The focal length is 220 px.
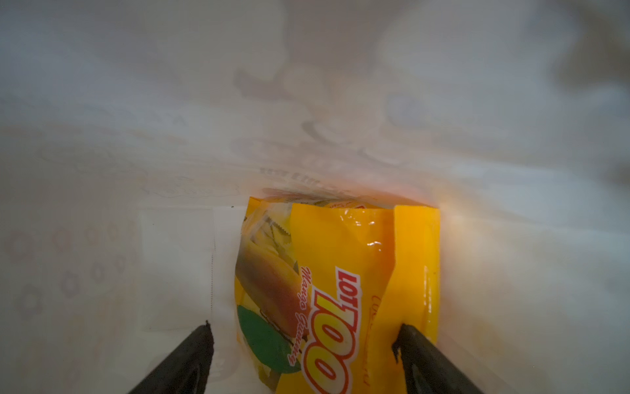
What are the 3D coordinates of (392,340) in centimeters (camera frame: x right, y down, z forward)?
(3.9, 5.3, 9.8)

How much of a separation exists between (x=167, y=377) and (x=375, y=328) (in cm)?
8.1

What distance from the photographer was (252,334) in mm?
147

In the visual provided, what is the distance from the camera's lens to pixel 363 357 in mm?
105

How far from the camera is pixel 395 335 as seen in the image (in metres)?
0.10

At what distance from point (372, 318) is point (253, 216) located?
0.10m

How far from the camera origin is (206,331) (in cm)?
9.1

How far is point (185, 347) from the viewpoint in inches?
3.10

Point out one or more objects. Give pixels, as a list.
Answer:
- yellow mango-print snack (337, 259)

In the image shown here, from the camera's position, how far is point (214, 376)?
19.6 centimetres

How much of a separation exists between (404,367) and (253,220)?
117 mm

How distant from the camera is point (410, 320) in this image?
9.5cm

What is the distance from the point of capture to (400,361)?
0.10m

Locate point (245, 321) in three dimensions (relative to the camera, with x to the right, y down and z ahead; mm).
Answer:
(-40, 70, 153)
